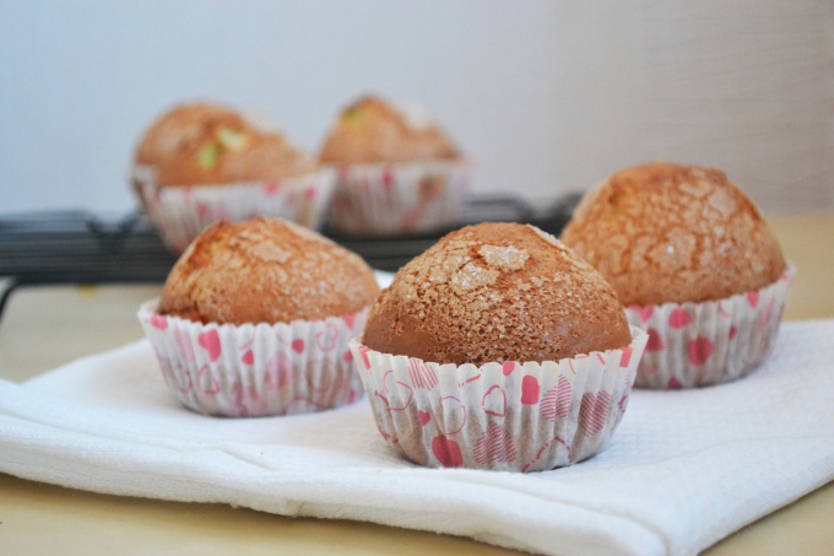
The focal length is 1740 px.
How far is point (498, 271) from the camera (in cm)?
44.0
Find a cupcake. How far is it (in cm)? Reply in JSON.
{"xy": [498, 354], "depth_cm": 42.9}
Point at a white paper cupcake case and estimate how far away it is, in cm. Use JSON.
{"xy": [498, 406], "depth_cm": 42.8}
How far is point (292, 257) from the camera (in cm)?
51.3
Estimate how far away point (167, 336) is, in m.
0.505
